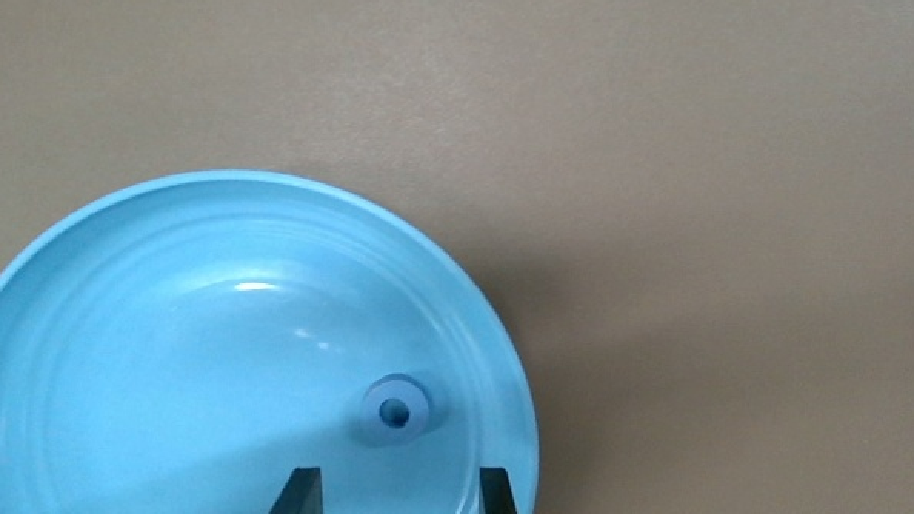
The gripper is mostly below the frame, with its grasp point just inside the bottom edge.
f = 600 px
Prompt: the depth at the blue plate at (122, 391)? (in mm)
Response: Approx. 212 millimeters

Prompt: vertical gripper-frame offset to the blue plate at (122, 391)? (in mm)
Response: Up by 16 millimeters

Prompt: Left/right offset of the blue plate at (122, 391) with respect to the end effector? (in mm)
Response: Left by 102 millimeters

